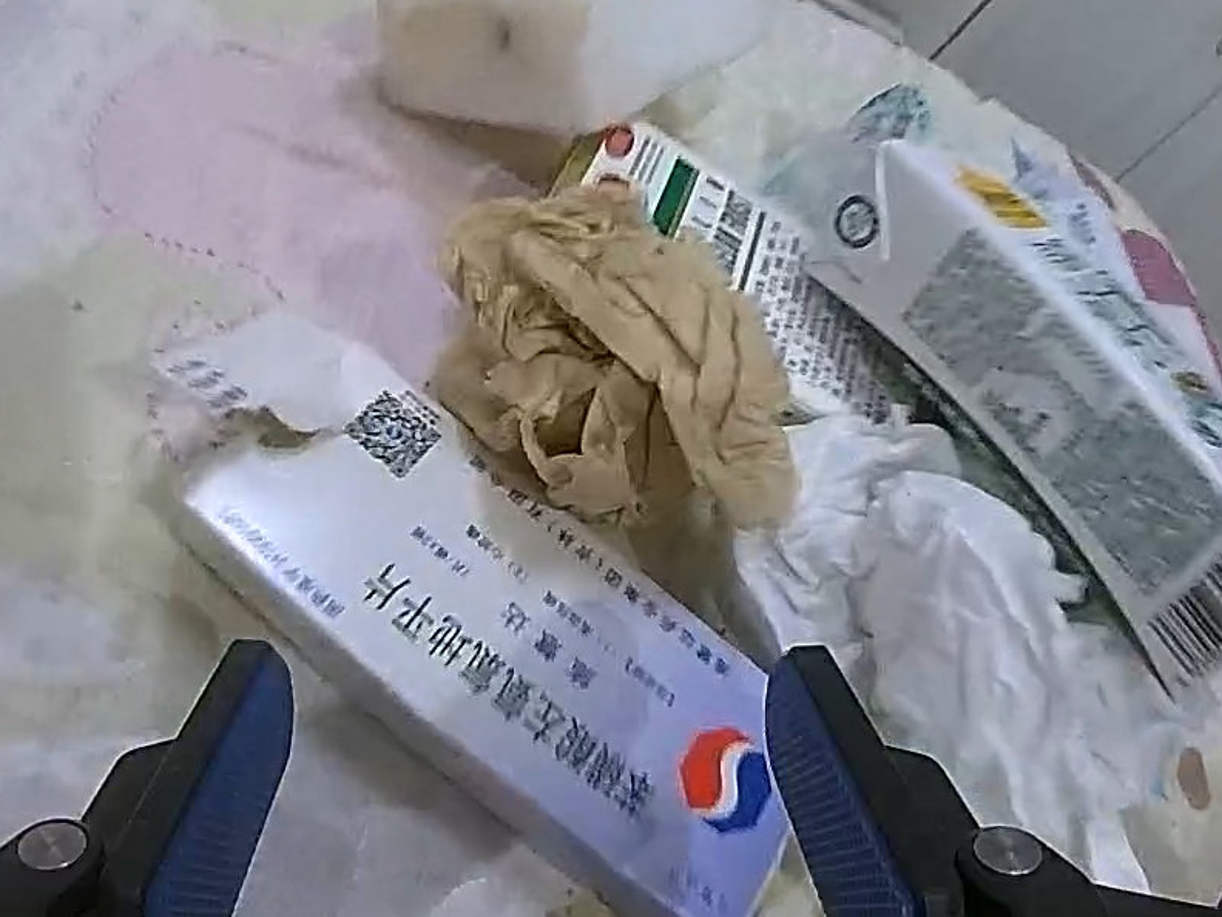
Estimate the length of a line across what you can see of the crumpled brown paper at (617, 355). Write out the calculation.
Actual size ≈ 5.5 cm
Endpoints: (612, 521), (623, 187)
Size in pixels = √((623 - 612)² + (521 - 187)²) = 334 px
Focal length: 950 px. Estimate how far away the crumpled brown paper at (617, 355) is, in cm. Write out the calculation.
Distance = focal length × actual size / size in pixels = 950 × 5.5 / 334 = 15.6 cm
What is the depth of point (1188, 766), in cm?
22.9
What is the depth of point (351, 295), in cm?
18.6
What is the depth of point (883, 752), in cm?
9.2
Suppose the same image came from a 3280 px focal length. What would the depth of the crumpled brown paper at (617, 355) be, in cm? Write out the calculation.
Distance = focal length × actual size / size in pixels = 3280 × 5.5 / 334 = 54.0 cm
